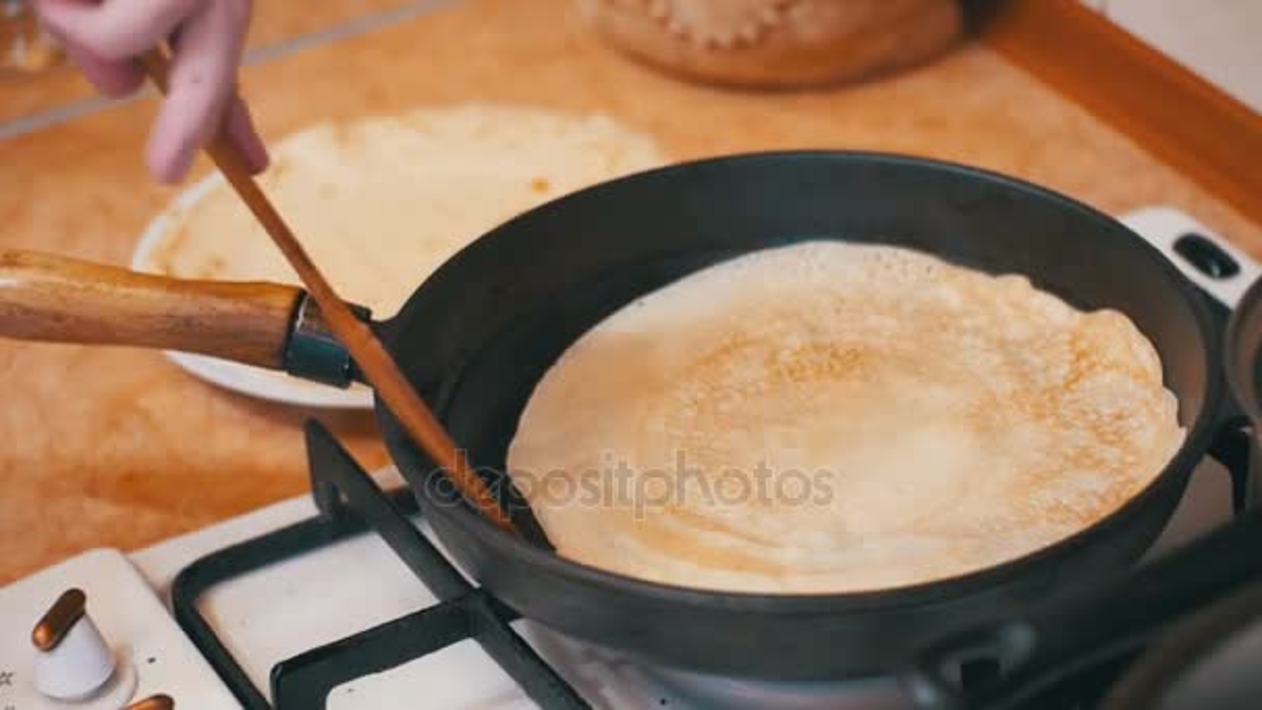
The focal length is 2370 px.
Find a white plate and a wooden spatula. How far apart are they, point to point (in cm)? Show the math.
White plate: pixel (229, 368), depth ≈ 83.6 cm
Wooden spatula: pixel (349, 324), depth ≈ 67.6 cm
Offset in the image plane ≈ 6.3 cm
Depth offset = 83.6 - 67.6 = 16.0 cm
Straight-line distance = sqrt(offset in the image plane^2 + depth offset^2) = sqrt(6.3^2 + 16.0^2) = 17.2 cm
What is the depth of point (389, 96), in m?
1.028
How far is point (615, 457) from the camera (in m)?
0.755
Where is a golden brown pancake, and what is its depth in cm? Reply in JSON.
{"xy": [839, 422], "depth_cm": 75.3}
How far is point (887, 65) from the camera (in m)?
1.008
